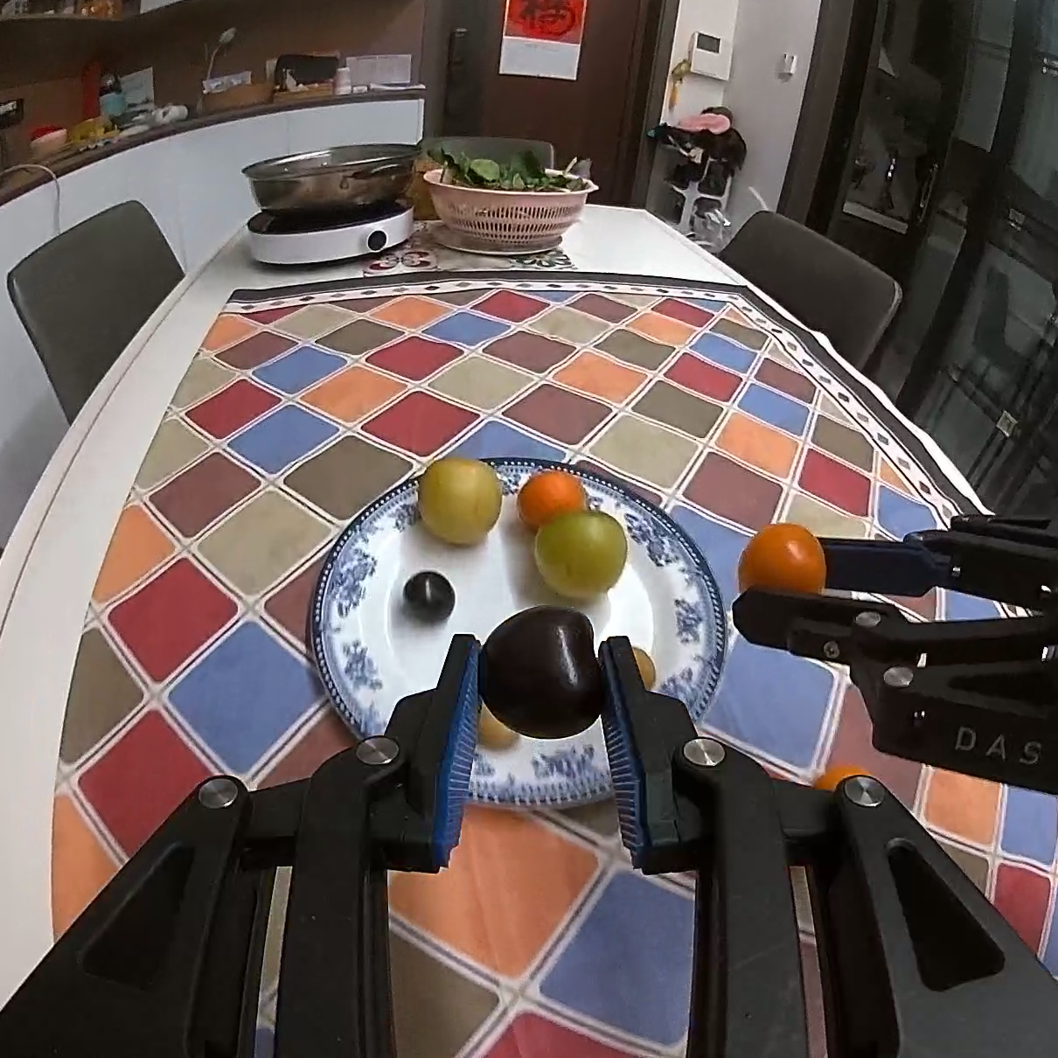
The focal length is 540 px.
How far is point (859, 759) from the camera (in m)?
0.23
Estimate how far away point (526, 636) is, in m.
0.11
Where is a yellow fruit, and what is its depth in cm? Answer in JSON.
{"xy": [460, 491], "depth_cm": 28.2}
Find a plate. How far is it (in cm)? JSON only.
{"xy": [372, 653], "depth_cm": 24.7}
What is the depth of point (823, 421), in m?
0.47
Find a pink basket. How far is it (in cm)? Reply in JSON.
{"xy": [509, 219], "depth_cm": 61.9}
